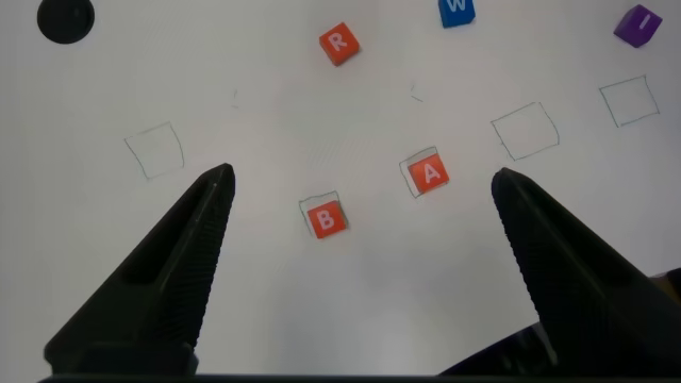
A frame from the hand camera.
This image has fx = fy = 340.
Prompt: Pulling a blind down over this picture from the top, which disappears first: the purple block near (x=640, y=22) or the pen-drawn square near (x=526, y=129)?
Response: the purple block

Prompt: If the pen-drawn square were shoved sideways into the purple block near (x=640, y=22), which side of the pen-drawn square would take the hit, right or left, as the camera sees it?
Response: right

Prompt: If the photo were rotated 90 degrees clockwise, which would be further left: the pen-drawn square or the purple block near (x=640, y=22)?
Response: the pen-drawn square

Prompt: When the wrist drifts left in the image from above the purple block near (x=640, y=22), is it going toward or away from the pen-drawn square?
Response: toward

